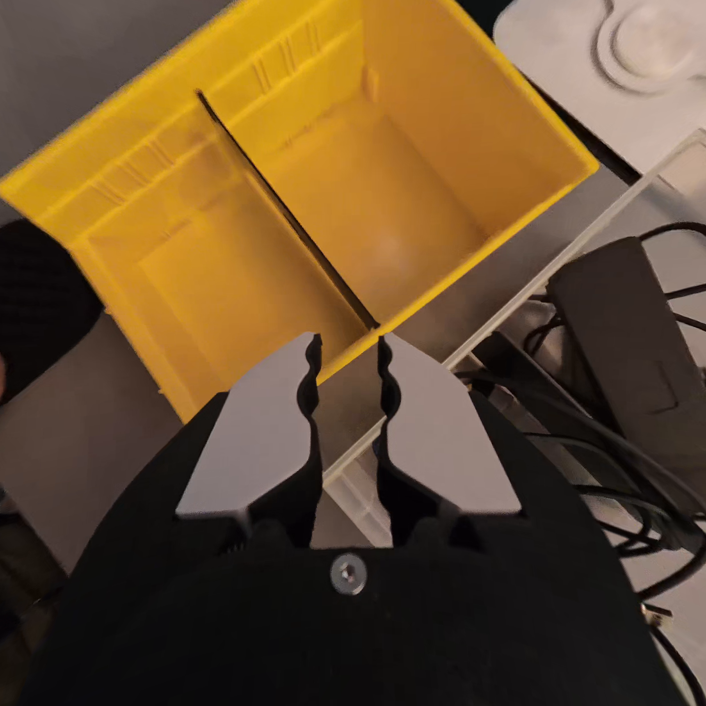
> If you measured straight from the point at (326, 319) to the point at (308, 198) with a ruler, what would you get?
roughly 11.1 cm
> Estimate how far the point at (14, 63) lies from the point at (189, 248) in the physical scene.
Close to 26.9 cm.
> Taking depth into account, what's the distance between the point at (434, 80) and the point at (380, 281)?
They're about 14.2 cm apart.
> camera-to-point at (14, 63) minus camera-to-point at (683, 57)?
About 5.6 cm further away.
